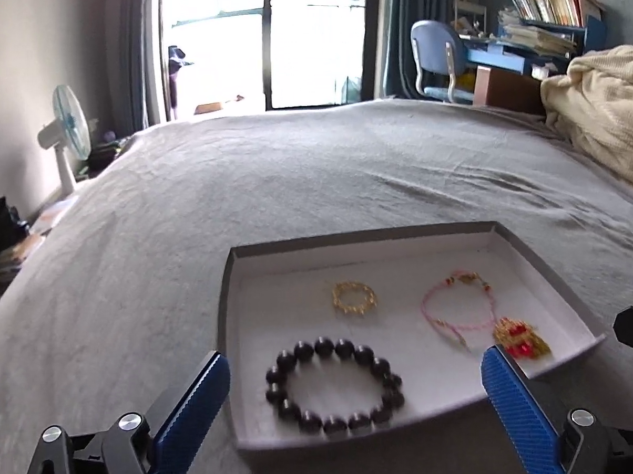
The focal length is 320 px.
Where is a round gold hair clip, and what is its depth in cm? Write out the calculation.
Location: (346, 287)
Endpoints: (333, 298), (376, 298)
Size in the image = 376 - 333 = 43 px
Real size ≈ 3.7 cm
Depth = focal length × real size / size in the image = 320 × 3.7 / 43 = 27.5 cm
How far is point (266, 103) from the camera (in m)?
2.325
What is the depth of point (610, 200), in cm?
59.4
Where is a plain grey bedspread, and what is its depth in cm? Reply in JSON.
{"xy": [113, 311], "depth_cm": 23.9}
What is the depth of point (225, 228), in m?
0.367
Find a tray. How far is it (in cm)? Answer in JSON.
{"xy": [276, 304], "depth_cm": 27.0}
